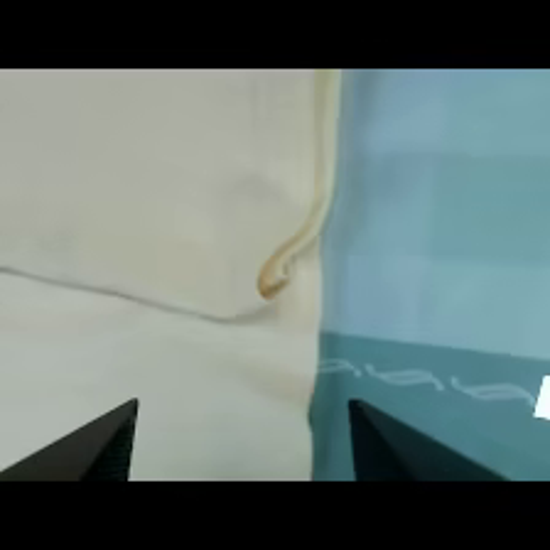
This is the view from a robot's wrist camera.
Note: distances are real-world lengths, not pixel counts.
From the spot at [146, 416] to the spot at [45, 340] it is 7.9 centimetres.
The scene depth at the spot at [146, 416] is 34.8 centimetres.
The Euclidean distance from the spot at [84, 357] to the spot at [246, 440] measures 11.2 centimetres.
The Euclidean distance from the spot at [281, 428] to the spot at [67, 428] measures 16.6 centimetres.
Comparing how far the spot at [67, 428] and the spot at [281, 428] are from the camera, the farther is the spot at [67, 428].
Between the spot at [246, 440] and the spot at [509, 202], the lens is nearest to the spot at [509, 202].
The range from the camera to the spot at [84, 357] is 34.7 centimetres.
